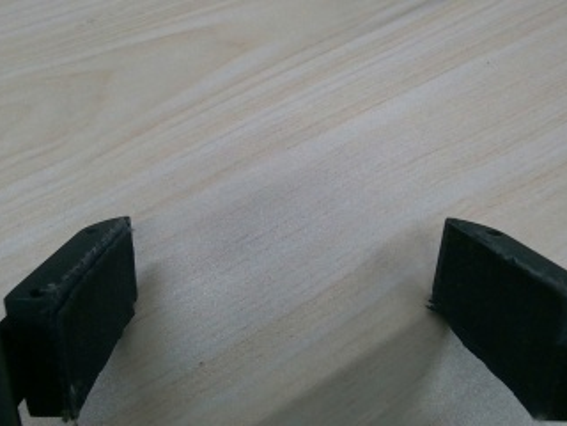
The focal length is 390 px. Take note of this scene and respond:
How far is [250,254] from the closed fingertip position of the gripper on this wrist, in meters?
0.03

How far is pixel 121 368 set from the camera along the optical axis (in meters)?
0.12

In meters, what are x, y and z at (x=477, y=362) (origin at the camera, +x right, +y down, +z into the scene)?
(0.060, 0.047, 0.125)

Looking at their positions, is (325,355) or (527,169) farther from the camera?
(527,169)

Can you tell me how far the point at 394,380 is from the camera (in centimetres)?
12.8

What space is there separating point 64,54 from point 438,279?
0.19 meters

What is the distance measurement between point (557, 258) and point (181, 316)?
141 mm

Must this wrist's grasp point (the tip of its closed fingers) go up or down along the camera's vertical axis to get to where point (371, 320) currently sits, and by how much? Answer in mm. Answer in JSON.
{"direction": "down", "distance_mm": 30}

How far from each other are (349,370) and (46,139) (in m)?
0.15

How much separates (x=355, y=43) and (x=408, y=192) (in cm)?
8.7

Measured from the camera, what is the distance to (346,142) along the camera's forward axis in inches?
6.63

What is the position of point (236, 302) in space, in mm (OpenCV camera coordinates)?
(-17, 31, 134)

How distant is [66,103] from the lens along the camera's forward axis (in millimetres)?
167

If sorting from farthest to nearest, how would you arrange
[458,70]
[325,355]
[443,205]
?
[458,70]
[443,205]
[325,355]

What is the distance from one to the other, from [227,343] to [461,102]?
0.15m

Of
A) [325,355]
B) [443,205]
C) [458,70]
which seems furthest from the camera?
[458,70]

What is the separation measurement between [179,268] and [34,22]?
6.30 inches

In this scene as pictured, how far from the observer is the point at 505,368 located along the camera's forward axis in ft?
0.29

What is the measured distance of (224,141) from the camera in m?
0.16

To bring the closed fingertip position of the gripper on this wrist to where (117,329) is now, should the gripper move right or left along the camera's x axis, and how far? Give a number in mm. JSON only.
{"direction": "left", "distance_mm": 40}

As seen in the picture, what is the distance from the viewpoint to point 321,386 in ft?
0.41

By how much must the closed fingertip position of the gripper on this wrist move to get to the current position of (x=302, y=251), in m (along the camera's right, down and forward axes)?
(0.007, 0.007, 0.031)

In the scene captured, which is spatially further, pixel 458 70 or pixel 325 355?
pixel 458 70

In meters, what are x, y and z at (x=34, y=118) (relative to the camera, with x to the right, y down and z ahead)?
(-0.112, -0.043, 0.163)

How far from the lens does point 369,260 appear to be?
145 mm

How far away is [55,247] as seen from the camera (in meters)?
0.14
